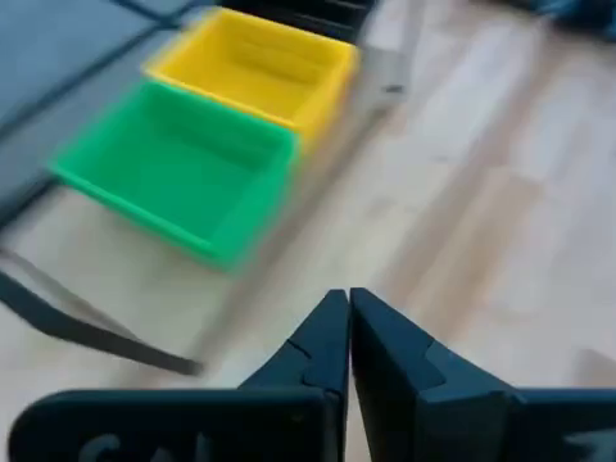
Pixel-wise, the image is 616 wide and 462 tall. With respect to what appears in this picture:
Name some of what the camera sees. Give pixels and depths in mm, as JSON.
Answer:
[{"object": "green basket", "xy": [182, 167], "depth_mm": 379}]

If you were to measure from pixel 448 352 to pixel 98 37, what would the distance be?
2506mm

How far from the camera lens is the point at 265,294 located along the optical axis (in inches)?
14.66

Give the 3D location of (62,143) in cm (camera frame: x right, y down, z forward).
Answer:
(-101.1, -36.1, 169.8)

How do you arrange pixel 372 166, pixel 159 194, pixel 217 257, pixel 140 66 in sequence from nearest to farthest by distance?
1. pixel 217 257
2. pixel 159 194
3. pixel 372 166
4. pixel 140 66

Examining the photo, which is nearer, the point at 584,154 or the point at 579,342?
the point at 579,342

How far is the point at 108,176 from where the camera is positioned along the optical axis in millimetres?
340

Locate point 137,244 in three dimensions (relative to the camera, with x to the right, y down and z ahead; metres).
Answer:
(-0.165, 0.013, 0.402)

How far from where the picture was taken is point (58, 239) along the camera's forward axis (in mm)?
407

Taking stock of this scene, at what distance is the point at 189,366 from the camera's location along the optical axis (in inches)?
13.29

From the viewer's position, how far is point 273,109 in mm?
421

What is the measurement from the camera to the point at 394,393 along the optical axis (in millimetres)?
67

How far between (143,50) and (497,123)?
6.562 ft

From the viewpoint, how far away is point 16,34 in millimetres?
2135

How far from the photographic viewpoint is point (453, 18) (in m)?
0.600

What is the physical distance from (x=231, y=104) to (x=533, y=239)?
1.003 ft

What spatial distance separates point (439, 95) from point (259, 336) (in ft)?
1.190

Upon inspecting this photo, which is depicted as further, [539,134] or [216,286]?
[539,134]
